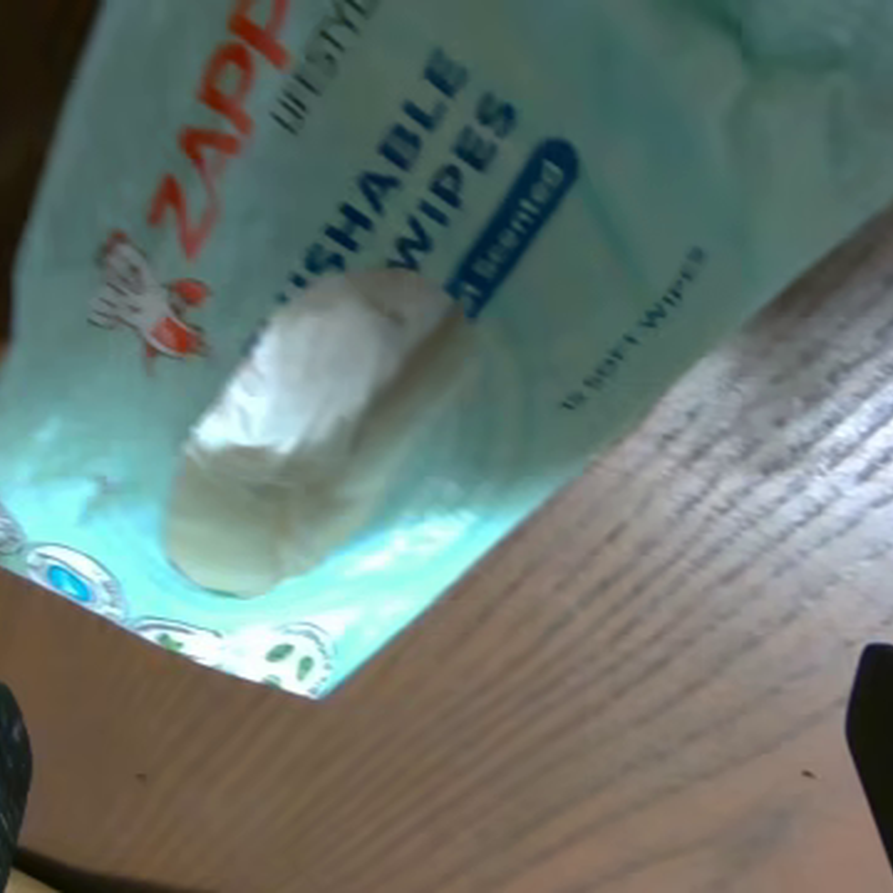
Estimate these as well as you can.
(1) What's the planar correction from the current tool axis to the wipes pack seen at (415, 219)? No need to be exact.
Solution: Right by 0 millimetres / up by 59 millimetres
